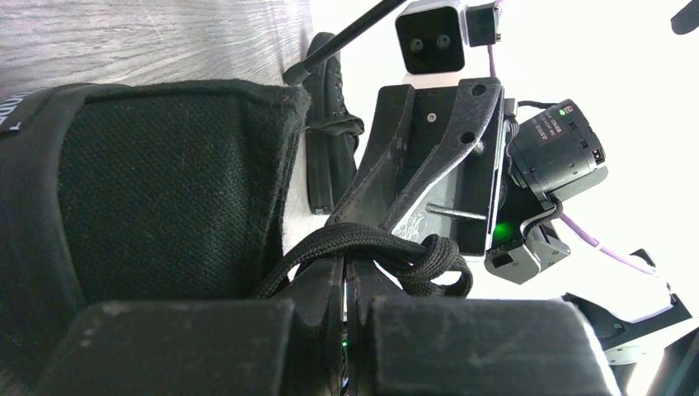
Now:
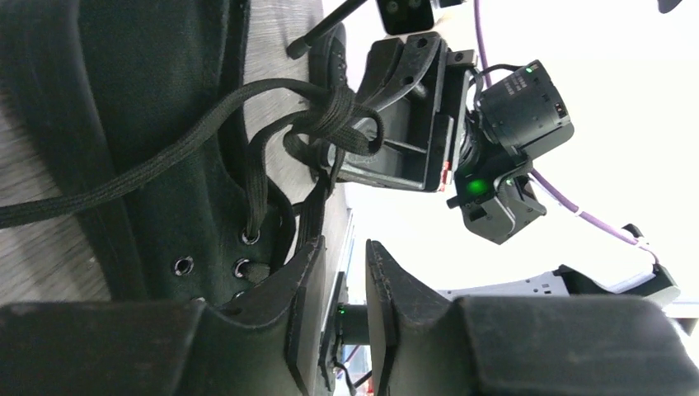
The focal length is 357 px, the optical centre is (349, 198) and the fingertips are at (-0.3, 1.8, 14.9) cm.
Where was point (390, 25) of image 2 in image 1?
[411, 63]
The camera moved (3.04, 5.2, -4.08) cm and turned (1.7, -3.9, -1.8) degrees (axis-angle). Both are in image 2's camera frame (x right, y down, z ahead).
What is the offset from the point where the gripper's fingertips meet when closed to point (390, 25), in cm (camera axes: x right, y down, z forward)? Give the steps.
Same point in image 1: (411, 63)
Lens distortion: small
With the camera's turn undone = (411, 63) rotated by (-1.7, 3.9, 1.8) degrees = (440, 76)
Disparity in y = 76 - 25 = 51 px
Pixels from centre = 76 - 198 = -122 px
Depth = (focal length * move down - pixels from centre * move ahead) / disparity = (357 * 5.2 - (-122) * (-4.08)) / 51 = (1856.4 - 497.76) / 51 = 1358.64 / 51 = 26.6 cm
Right of the camera = (x - centre x) * depth / focal length = (390 - 349) * 26.6 / 357 = 3.1 cm
Down from the camera = (y - centre y) * depth / focal length = (25 - 198) * 26.6 / 357 = -12.9 cm
Offset = (right, down, depth) - fingertips = (3.1, -12.9, 26.6) - (-0.3, 1.8, 14.9) = (3.4, -14.7, 11.7) cm
Between the fingers? no
